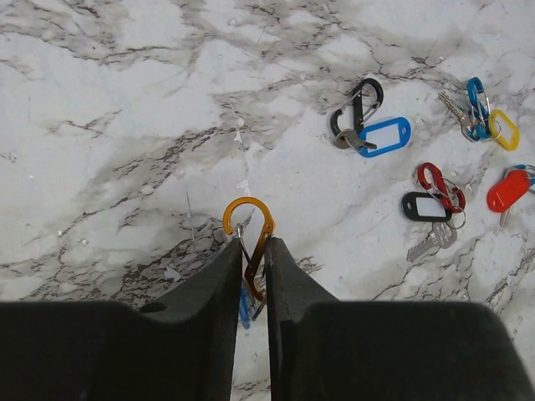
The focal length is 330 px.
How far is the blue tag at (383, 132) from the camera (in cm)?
24.2
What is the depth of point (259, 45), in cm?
20.2
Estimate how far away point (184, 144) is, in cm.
18.2
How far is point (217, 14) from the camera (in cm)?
19.3
